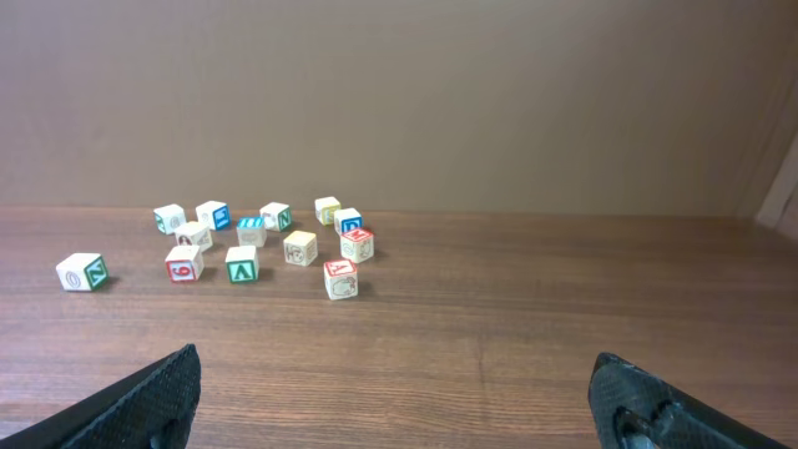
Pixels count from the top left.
A gripper closing on the pale wooden cube at 301,243 needs an opening of about 38 millimetres.
The z-distance from the camera to the pale wooden cube at 301,243 is 480 millimetres.
